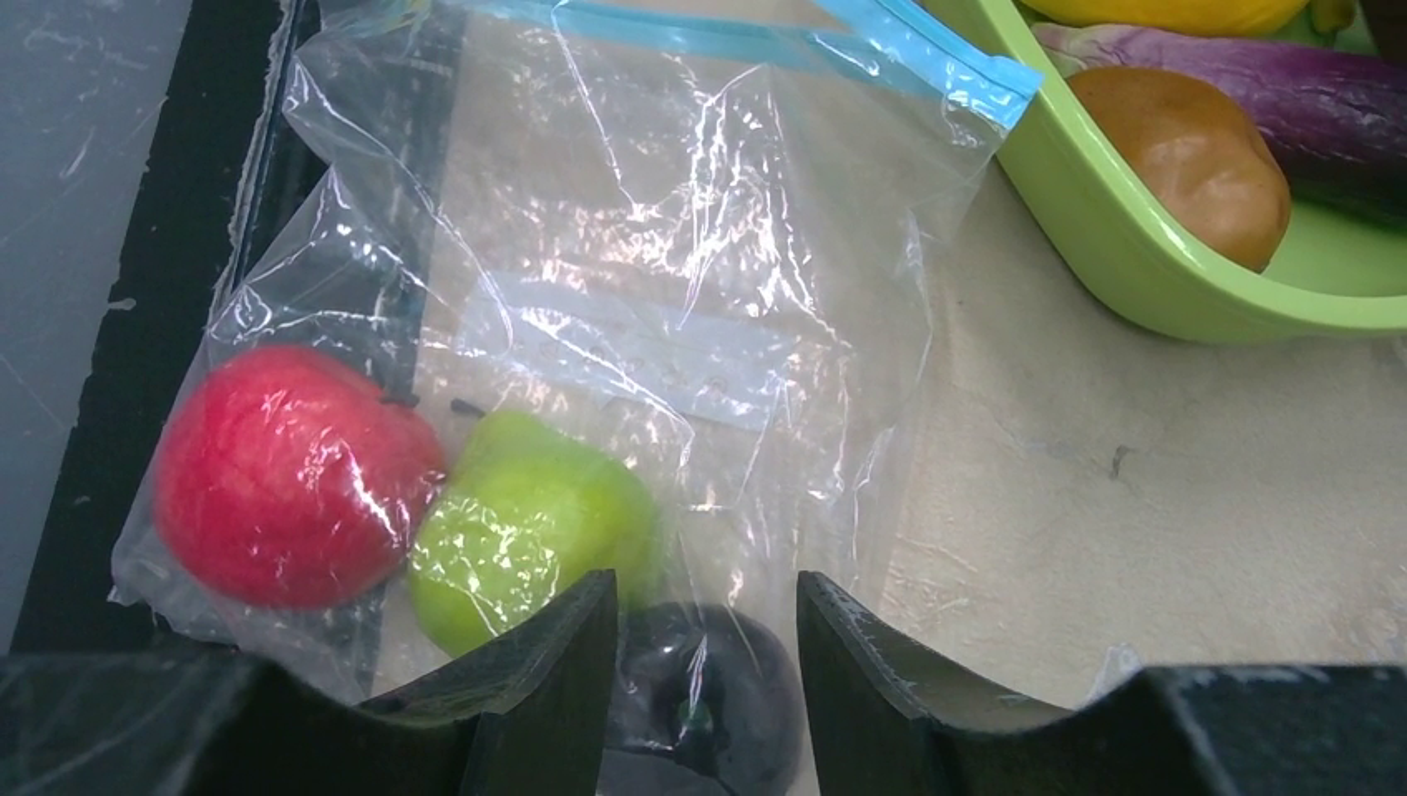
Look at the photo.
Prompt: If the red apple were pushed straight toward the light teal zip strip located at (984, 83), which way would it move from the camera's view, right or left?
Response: Right

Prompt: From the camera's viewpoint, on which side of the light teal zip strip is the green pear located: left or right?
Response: Left

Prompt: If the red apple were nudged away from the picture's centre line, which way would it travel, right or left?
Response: Left

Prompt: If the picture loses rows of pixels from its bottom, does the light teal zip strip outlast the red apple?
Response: Yes

